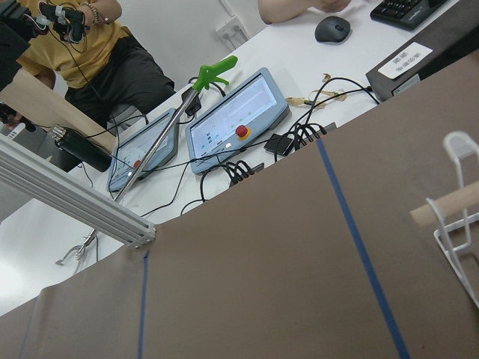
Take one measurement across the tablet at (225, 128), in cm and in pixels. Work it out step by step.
Real size: about 29.2 cm
Edge pixels: (189, 156), (278, 89)
Size in pixels = sqrt((278 - 189)^2 + (156 - 89)^2) = 111 px
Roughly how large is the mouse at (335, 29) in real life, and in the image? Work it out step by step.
Real size: about 9.2 cm
Edge pixels: (315, 29), (350, 29)
Size in pixels = 350 - 315 = 35 px
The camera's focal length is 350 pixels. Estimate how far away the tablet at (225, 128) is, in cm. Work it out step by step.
Depth = focal length * real size / size in pixels = 350 * 29.2 / 111 = 92.1 cm
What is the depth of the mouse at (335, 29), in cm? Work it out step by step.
Depth = focal length * real size / size in pixels = 350 * 9.2 / 35 = 92.0 cm
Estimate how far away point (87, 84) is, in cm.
156.5
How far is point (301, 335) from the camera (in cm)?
42.7
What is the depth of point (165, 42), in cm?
235.6
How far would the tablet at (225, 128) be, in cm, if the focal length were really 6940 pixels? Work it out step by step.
Depth = focal length * real size / size in pixels = 6940 * 29.2 / 111 = 1825.7 cm
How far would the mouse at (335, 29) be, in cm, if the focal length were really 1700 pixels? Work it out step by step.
Depth = focal length * real size / size in pixels = 1700 * 9.2 / 35 = 446.9 cm
